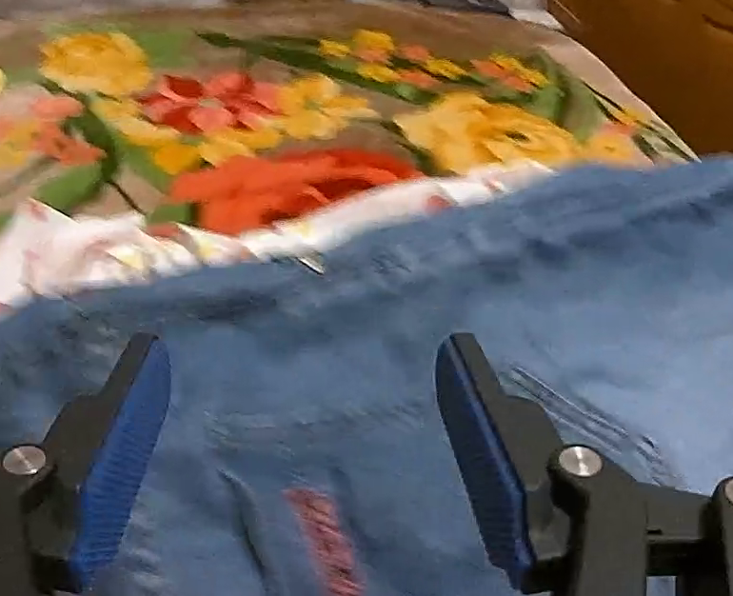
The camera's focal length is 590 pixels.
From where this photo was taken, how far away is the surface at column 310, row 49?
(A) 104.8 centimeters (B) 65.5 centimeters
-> A
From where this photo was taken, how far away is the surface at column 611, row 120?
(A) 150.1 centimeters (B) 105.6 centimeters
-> B
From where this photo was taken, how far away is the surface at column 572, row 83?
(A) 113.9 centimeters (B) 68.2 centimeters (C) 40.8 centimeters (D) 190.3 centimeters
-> A
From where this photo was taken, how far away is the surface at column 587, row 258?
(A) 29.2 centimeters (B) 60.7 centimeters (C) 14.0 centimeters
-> A
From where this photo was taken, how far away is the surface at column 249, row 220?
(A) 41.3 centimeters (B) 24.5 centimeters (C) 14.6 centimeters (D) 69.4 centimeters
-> D
